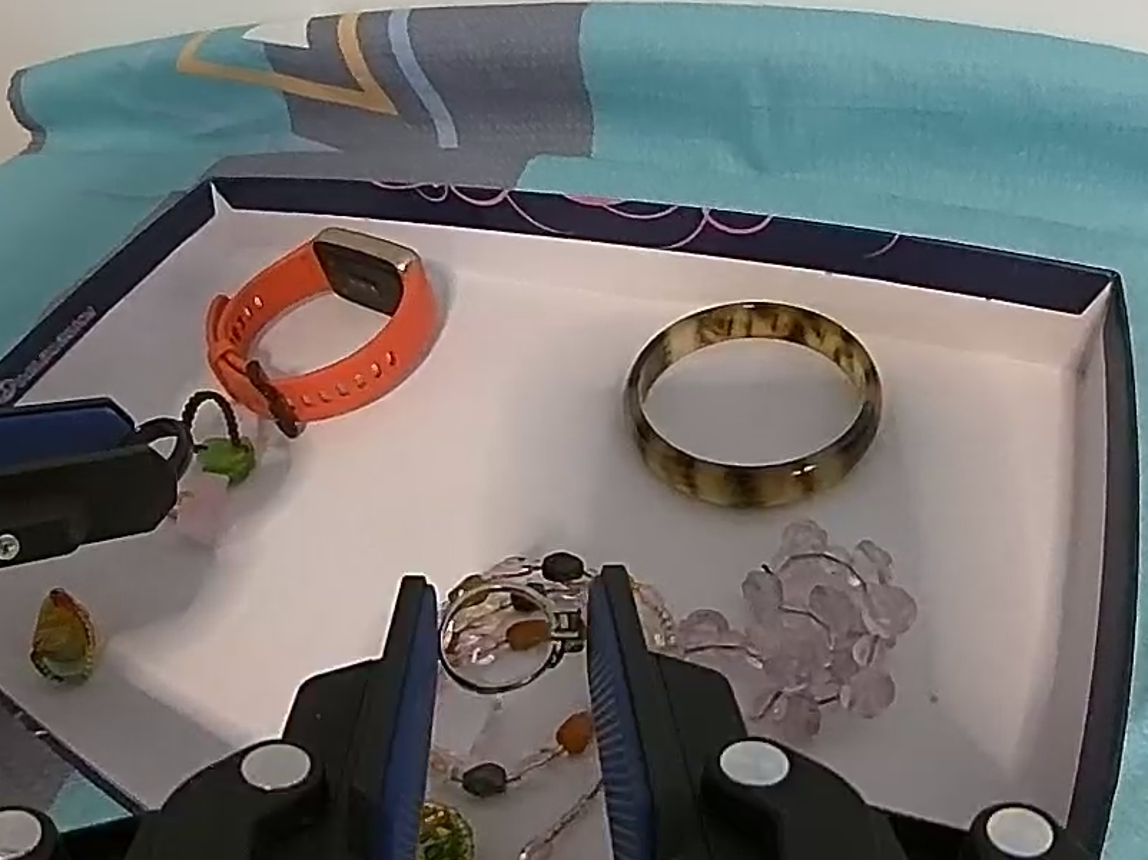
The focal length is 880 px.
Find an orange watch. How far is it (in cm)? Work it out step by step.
Location: (352, 266)
Edge pixels: (226, 392), (423, 268)
Span in pixels = √((423 − 226)² + (392 − 268)²) = 233 px
Actual span ≈ 6.5 cm
Depth = focal length × actual span / span in pixels = 880 × 6.5 / 233 = 24.5 cm
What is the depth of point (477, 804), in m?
0.149
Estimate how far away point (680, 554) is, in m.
0.181
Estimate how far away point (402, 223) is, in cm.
27.6
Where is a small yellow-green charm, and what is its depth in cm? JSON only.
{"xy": [66, 647], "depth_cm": 18.7}
